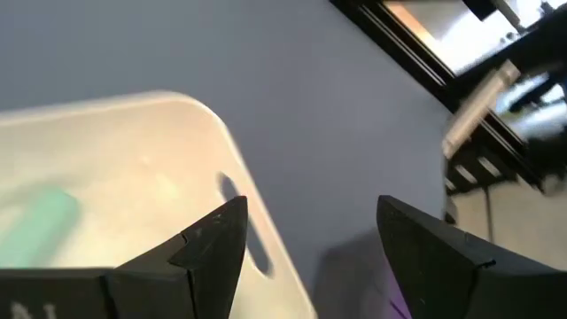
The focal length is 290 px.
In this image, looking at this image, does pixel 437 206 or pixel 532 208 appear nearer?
pixel 437 206

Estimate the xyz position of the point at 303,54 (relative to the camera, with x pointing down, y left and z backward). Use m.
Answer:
(-0.122, -0.020, -0.325)

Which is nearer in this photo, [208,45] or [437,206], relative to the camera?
[208,45]

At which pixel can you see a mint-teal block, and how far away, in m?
[38, 224], 0.128 m

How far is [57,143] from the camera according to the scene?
12.3 cm

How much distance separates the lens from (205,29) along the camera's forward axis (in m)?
0.265

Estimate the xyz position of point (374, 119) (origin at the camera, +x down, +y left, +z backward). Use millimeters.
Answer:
(-53, -108, -349)

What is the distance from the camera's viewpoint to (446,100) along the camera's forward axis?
17.95 inches

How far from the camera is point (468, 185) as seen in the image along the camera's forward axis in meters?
0.572

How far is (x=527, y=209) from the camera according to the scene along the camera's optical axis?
2.371 m

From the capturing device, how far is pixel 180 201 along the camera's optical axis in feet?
0.632

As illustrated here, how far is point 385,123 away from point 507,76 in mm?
195

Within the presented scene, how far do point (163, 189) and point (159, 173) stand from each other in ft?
0.036

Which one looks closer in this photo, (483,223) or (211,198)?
(211,198)

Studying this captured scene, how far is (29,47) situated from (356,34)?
14.17 inches

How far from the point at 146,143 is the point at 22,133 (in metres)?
0.057

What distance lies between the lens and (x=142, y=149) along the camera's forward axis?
164 mm

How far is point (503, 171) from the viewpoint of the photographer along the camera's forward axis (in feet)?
1.700
